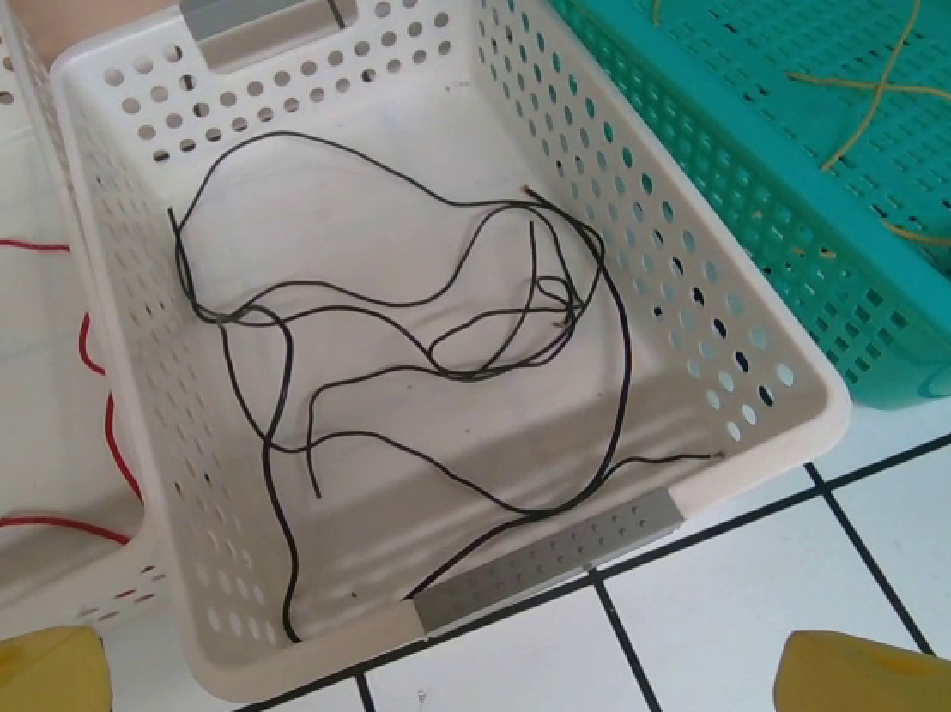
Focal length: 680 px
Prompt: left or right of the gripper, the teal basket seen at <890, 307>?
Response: right

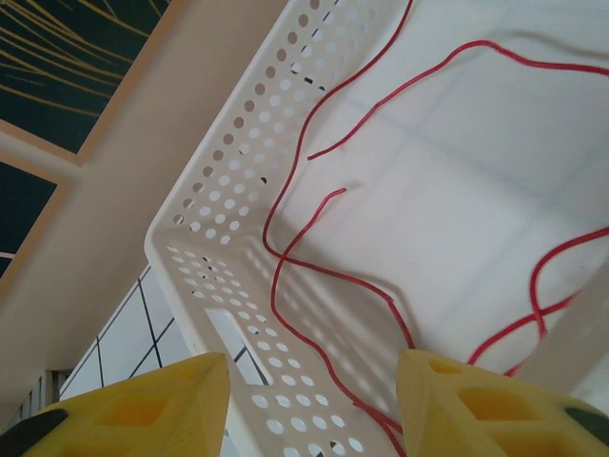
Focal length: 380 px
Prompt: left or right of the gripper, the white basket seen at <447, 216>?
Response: right

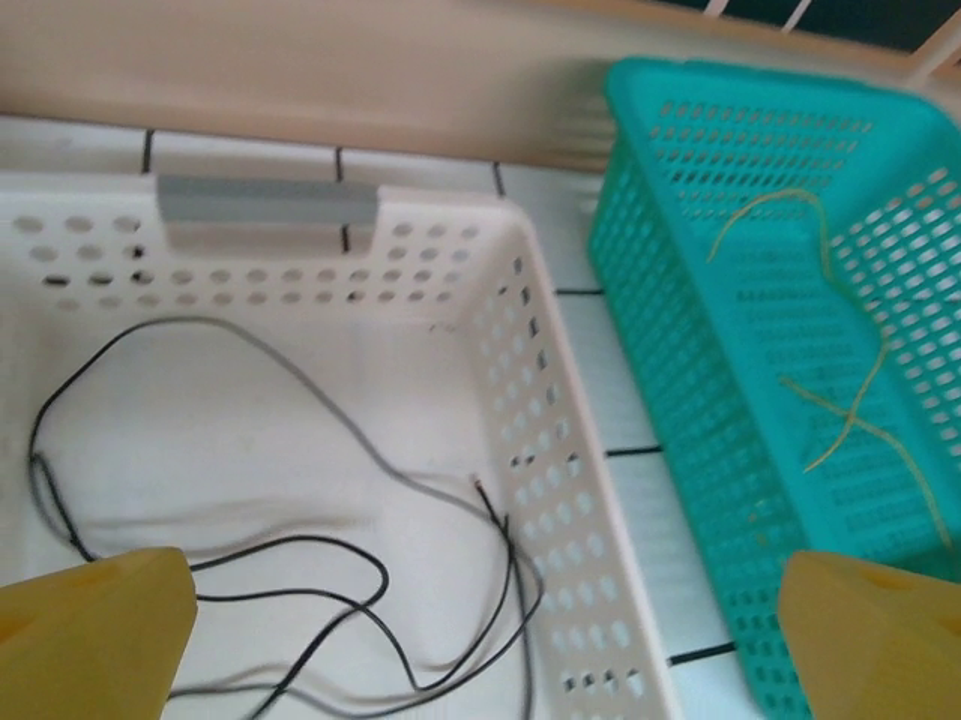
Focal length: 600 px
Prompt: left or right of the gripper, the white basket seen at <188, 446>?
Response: left

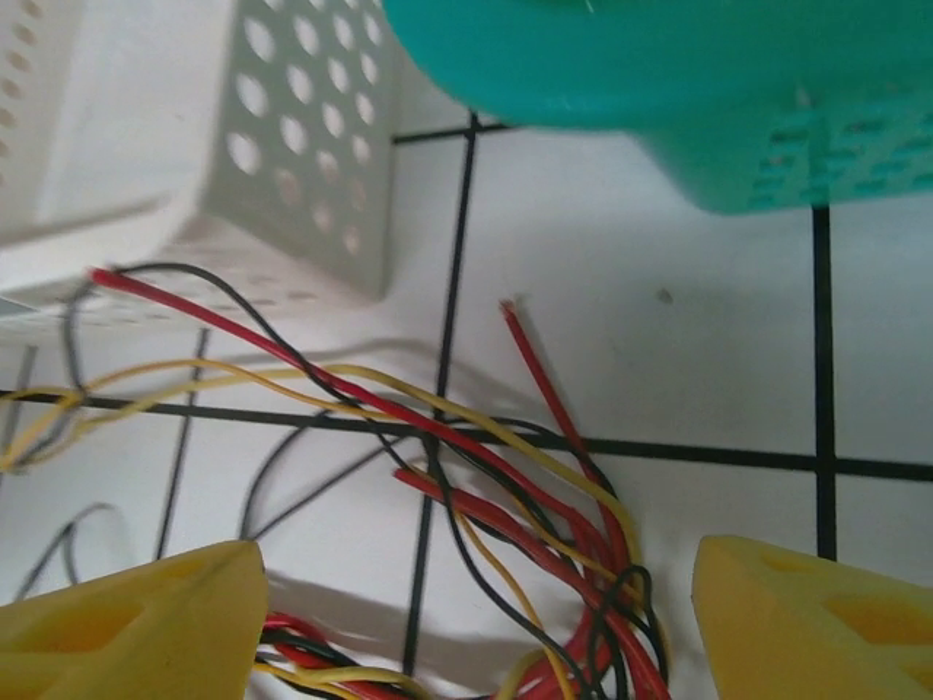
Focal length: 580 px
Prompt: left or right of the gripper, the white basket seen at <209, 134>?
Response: left

